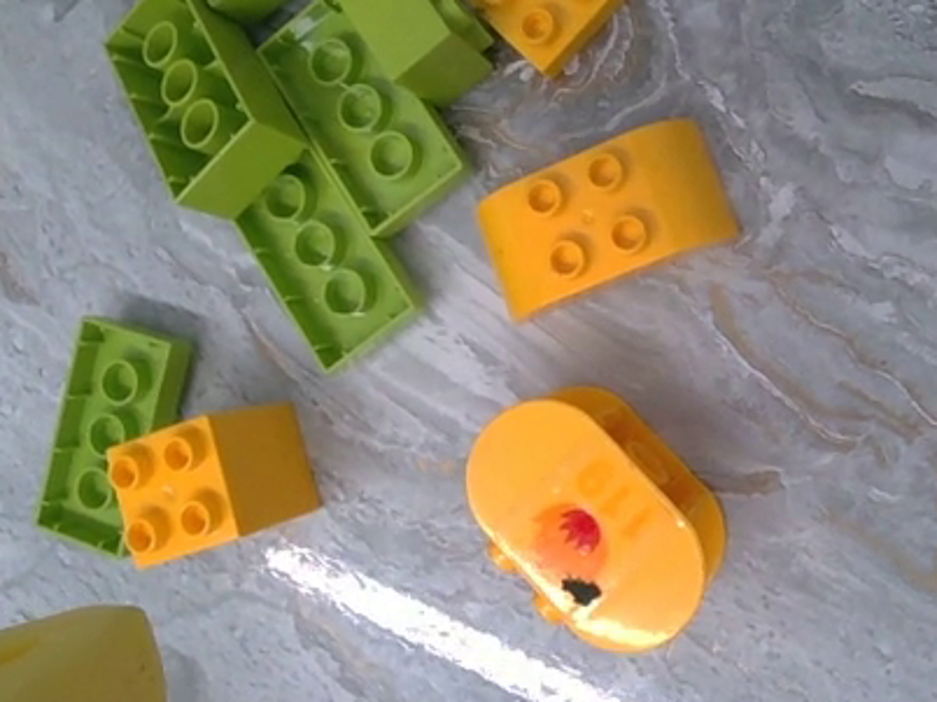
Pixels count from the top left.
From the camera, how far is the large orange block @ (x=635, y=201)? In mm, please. Roughly 218 mm.
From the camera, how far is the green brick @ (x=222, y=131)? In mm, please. Roughly 231 mm.
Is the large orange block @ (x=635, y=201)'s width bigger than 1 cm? Yes.
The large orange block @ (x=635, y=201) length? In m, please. Roughly 0.061 m.
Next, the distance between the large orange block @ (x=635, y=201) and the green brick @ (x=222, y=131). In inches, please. Roughly 4.2 in.
